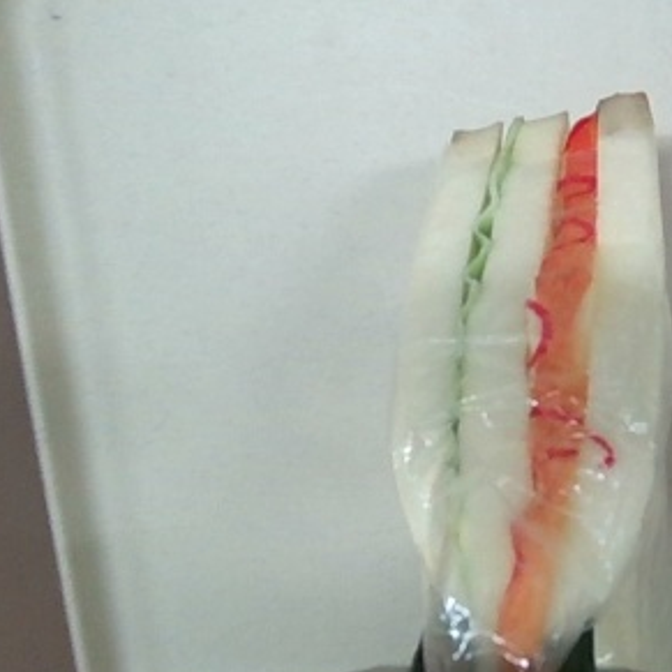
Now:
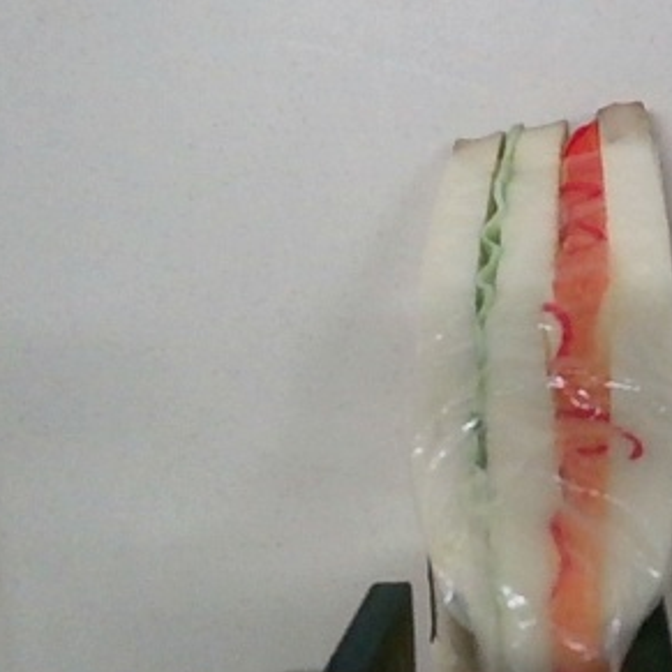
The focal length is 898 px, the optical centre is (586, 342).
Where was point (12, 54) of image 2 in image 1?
[146, 105]
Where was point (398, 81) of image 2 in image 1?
[488, 117]
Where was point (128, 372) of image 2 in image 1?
[253, 382]
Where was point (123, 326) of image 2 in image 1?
[248, 341]
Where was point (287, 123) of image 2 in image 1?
[390, 157]
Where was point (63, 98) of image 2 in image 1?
[191, 142]
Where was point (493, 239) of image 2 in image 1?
moved
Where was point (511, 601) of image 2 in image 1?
moved
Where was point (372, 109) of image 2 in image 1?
hidden
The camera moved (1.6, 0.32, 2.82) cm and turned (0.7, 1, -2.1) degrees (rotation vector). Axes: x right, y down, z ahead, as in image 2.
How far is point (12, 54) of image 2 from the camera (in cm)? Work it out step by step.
Same point in image 1: (146, 105)
Lens distortion: small
Without the rotation = (146, 105) rotated by (-0.7, -1, 2.1) degrees = (137, 98)
Parallax in x = 137 − 12 = 125 px
Pixels from centre = 137 − 586 = -449 px
Depth = (focal length × move right − pixels from centre × move ahead) / parallax = (898 × 1.6 − (-449) × 2.82) / 125 = (1436.8 − (-1266.18)) / 125 = 2702.98 / 125 = 21.6 cm
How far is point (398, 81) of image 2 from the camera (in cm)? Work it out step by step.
Same point in image 1: (488, 117)
Lens distortion: small
Without the rotation = (488, 117) rotated by (-0.7, -1, 2.1) degrees = (481, 124)
Parallax in x = 481 − 398 = 83 px
Pixels from centre = 481 − 586 = -105 px
Depth = (focal length × move right − pixels from centre × move ahead) / parallax = (898 × 1.6 − (-105) × 2.82) / 83 = (1436.8 − (-296.1)) / 83 = 1732.9 / 83 = 20.9 cm
